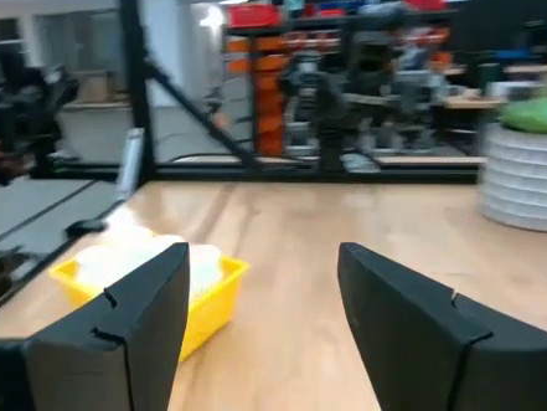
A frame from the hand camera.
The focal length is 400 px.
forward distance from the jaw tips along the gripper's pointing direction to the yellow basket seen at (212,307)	0.185 m
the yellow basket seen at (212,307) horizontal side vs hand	Left
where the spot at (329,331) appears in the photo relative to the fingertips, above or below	Below
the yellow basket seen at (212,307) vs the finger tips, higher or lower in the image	Lower
